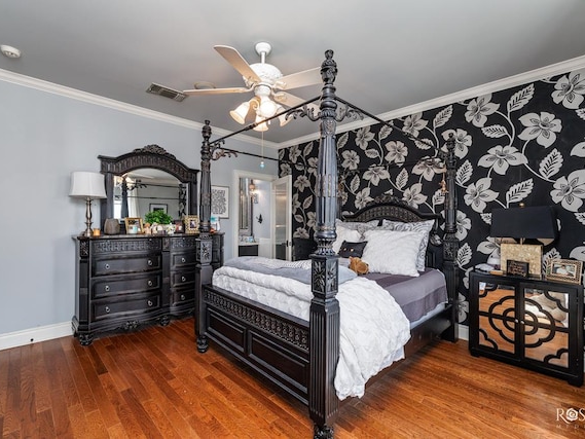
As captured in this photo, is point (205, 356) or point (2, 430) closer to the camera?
point (2, 430)

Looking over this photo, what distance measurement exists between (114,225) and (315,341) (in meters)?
2.77

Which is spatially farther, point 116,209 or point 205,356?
point 116,209

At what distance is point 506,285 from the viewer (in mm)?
2674

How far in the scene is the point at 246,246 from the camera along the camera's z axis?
5631mm

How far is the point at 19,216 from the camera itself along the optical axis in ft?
9.48

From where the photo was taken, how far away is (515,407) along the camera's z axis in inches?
81.9

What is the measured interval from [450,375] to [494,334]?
2.11ft

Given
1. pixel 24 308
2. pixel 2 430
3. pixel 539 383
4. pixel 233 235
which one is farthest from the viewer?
pixel 233 235

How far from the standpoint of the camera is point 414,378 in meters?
2.44

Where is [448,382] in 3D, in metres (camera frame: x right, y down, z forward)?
(1.26, 1.33, 2.38)

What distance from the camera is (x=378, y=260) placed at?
3.02 metres

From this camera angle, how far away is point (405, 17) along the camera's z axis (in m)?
2.05

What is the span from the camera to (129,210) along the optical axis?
358 cm

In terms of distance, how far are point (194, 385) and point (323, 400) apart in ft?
3.78

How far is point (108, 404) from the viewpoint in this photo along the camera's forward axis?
200 centimetres

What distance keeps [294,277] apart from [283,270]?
0.18 meters

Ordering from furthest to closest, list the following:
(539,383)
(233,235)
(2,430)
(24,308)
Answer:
(233,235) → (24,308) → (539,383) → (2,430)

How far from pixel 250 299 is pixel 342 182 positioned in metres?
2.63

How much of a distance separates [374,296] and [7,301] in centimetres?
358

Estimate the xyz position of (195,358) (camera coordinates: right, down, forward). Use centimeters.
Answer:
(-92, 132, 270)

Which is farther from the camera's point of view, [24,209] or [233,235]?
[233,235]

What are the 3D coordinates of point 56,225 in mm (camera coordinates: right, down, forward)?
(-2646, 69, 3115)
